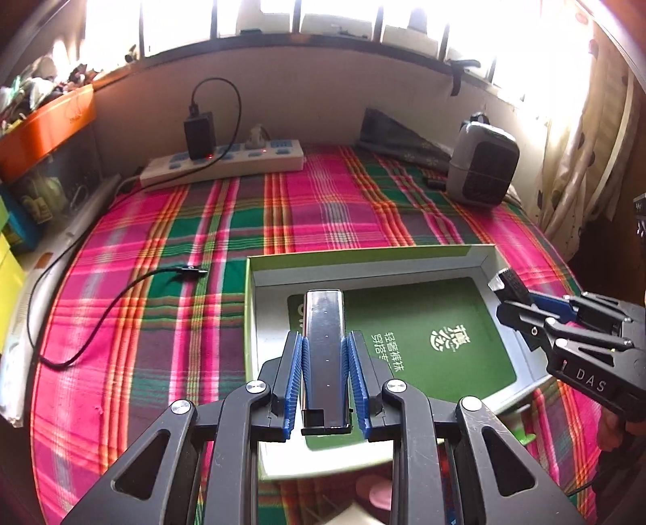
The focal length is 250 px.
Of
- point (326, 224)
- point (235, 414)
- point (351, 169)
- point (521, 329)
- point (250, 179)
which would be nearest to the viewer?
point (235, 414)

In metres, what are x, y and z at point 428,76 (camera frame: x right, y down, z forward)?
(0.199, -0.370, 0.324)

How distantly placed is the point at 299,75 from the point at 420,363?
17.11 inches

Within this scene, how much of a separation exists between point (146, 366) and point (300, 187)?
0.876 ft

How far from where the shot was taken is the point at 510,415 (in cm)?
11.4

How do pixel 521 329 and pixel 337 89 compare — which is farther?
pixel 337 89

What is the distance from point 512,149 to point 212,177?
1.457 feet

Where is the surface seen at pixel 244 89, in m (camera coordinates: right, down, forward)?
(-0.130, -0.306, 0.314)

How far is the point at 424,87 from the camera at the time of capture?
1.123 ft

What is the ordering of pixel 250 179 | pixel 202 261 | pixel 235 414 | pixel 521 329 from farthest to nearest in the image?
pixel 250 179, pixel 202 261, pixel 521 329, pixel 235 414

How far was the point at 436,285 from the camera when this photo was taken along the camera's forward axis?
0.22 metres

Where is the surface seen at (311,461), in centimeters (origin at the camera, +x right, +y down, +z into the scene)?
(-0.6, 11.2, 11.9)

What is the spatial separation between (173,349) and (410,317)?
0.19 meters

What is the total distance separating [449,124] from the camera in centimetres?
39.8

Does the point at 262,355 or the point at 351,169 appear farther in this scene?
the point at 351,169

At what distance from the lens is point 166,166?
29.8 cm

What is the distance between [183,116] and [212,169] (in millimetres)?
153

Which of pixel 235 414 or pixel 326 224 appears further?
pixel 326 224

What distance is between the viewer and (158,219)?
0.25 m

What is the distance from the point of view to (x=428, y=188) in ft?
1.17

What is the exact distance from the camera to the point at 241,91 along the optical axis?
0.32 metres

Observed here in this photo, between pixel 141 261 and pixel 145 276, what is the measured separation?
0.04 meters

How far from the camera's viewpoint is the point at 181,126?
1.085ft
